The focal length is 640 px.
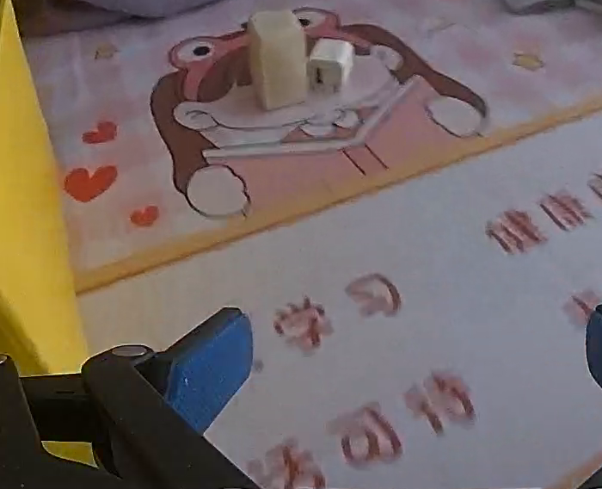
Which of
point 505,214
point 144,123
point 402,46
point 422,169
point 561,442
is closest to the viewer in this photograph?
point 561,442

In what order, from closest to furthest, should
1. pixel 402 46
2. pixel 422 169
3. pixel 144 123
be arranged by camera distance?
pixel 422 169, pixel 144 123, pixel 402 46

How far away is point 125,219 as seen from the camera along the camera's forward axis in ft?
1.142

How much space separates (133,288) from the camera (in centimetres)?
31.4

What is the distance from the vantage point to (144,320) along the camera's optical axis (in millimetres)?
300

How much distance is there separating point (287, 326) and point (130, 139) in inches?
6.98

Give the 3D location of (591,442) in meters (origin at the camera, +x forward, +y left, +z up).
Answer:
(0.240, -0.117, -0.086)

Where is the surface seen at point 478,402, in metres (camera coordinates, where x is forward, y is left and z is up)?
(0.259, -0.073, -0.068)

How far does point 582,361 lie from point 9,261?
9.30 inches

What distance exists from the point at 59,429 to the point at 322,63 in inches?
13.63

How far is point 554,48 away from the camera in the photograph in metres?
0.455

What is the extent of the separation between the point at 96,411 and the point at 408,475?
17.6 cm

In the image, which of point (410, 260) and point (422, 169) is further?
point (422, 169)

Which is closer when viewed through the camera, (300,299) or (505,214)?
(300,299)

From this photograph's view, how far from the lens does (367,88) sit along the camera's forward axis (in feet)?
1.395

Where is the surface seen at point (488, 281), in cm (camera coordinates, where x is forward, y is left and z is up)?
(30.4, -9.1, -1.9)

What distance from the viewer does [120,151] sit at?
1.279ft

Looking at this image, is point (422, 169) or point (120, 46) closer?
point (422, 169)

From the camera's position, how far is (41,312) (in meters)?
0.213

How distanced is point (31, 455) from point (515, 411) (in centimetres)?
22.4

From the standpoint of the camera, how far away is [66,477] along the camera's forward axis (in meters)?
0.069

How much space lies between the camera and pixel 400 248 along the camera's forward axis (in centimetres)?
32.3

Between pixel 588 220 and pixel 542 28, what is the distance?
0.228 m
